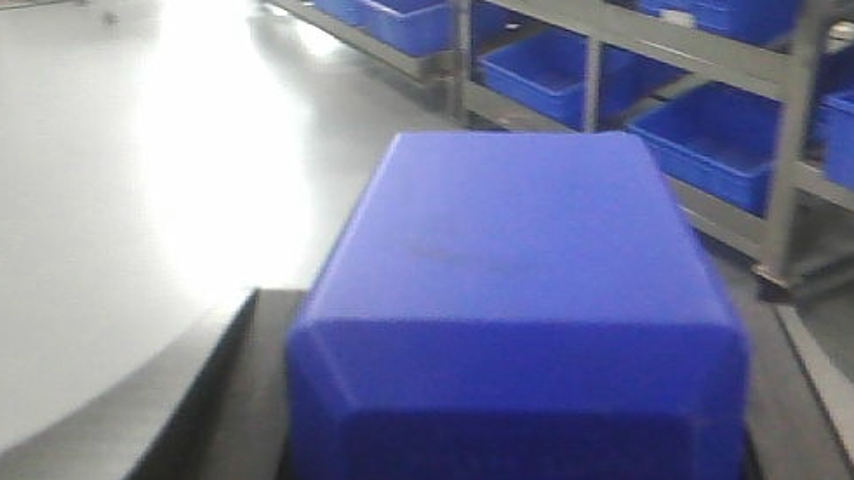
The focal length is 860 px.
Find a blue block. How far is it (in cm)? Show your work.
Pixel: (519, 353)
Endpoints: (289, 375), (744, 380)
Apparent size = √((744 - 289)² + (380 - 375)²) = 455 px
True size ≈ 4.2 cm
Depth = focal length · true size / apparent size = 860 · 4.2 / 455 = 7.9 cm
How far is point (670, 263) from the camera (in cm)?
8.9
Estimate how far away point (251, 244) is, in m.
2.171
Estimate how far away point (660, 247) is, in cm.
9.2
